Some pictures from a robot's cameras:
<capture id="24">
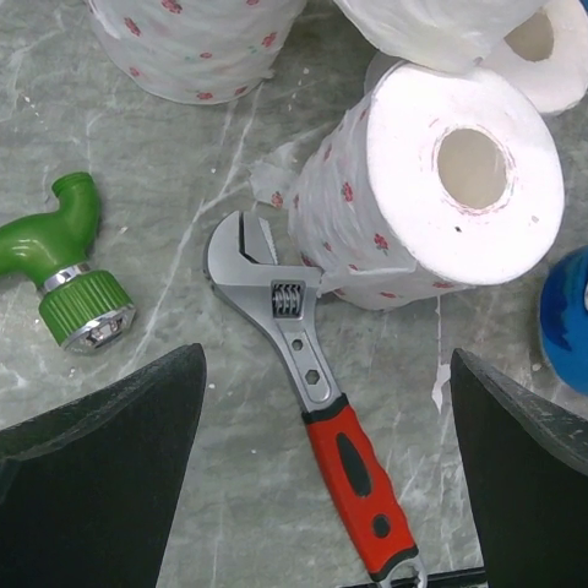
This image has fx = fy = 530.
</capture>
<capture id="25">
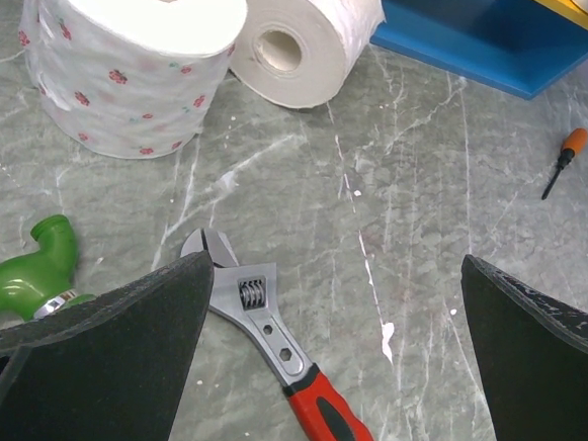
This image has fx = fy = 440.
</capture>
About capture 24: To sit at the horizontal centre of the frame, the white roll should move left.
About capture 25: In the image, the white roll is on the left.
